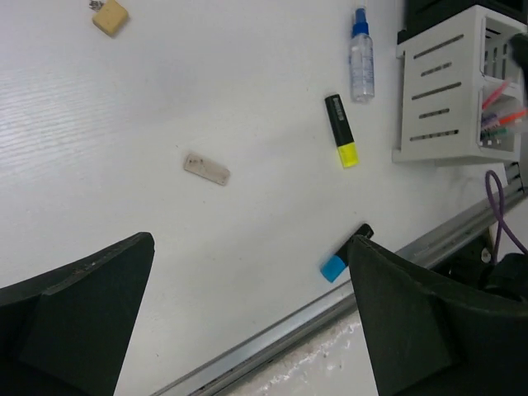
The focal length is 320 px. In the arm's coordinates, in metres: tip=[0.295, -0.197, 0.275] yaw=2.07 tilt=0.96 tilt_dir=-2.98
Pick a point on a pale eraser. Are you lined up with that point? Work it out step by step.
Pale eraser: at (199, 165)
Spot straight below the gripper: (164, 216)
Error right in the picture ≈ 0.038 m
Error up in the picture ≈ 0.062 m
Picture right, in the arm's axes = (cos(yaw), sin(yaw)) = (cos(2.07), sin(2.07)) = (-0.479, 0.878)
Picture up, in the arm's axes = (-sin(yaw), cos(yaw)) = (-0.878, -0.479)
Move = error right × picture right + error up × picture up = 0.038 × (-0.479, 0.878) + 0.062 × (-0.878, -0.479) = (-0.073, 0.004) m
Target = tip + move = (0.295, -0.197) + (-0.073, 0.004) = (0.222, -0.193) m
Length of the move = √((-0.073)² + 0.004²) = 0.073 m
Lined up (within 0.02 m)? 0.073 ≥ 0.02, so no
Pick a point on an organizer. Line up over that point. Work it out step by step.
Organizer: at (457, 61)
Spot straight below the gripper: (164, 216)
Error right in the picture ≈ 0.348 m
Error up in the picture ≈ 0.203 m
Picture right, in the arm's axes = (cos(yaw), sin(yaw)) = (cos(2.07), sin(2.07)) = (-0.479, 0.878)
Picture up, in the arm's axes = (-sin(yaw), cos(yaw)) = (-0.878, -0.479)
Move = error right × picture right + error up × picture up = 0.348 × (-0.479, 0.878) + 0.203 × (-0.878, -0.479) = (-0.345, 0.208) m
Target = tip + move = (0.295, -0.197) + (-0.345, 0.208) = (-0.050, 0.011) m
Length of the move = √((-0.345)² + 0.208²) = 0.403 m
Lined up before the move (within 0.02 m)? 0.403 ≥ 0.02, so no
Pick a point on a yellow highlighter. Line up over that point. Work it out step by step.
Yellow highlighter: at (341, 131)
Spot straight below the gripper: (164, 216)
Error right in the picture ≈ 0.241 m
Error up in the picture ≈ 0.120 m
Picture right, in the arm's axes = (cos(yaw), sin(yaw)) = (cos(2.07), sin(2.07)) = (-0.479, 0.878)
Picture up, in the arm's axes = (-sin(yaw), cos(yaw)) = (-0.878, -0.479)
Move = error right × picture right + error up × picture up = 0.241 × (-0.479, 0.878) + 0.120 × (-0.878, -0.479) = (-0.221, 0.154) m
Target = tip + move = (0.295, -0.197) + (-0.221, 0.154) = (0.074, -0.043) m
Length of the move = √((-0.221)² + 0.154²) = 0.269 m
Lined up before the move (within 0.02 m)? 0.269 ≥ 0.02, so no
